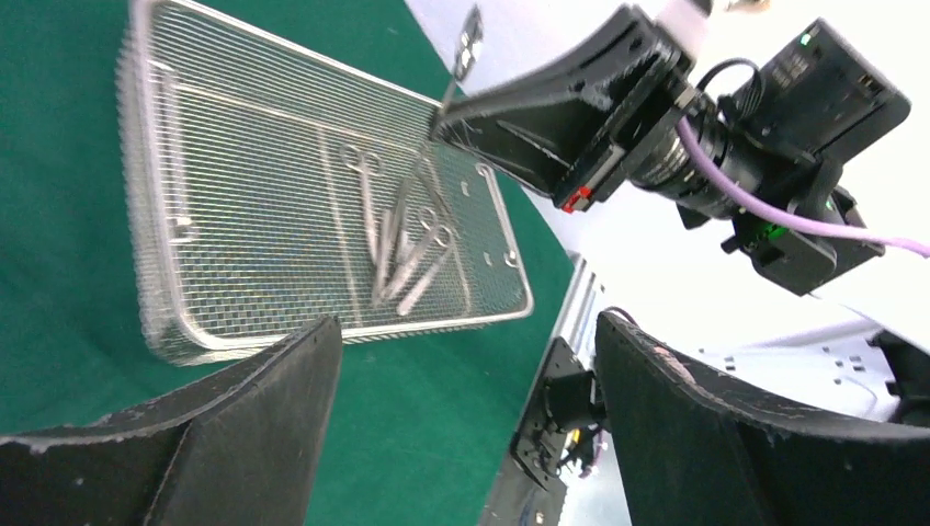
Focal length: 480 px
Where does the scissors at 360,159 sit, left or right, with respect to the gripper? Left, I think.
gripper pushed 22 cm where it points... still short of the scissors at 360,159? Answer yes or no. yes
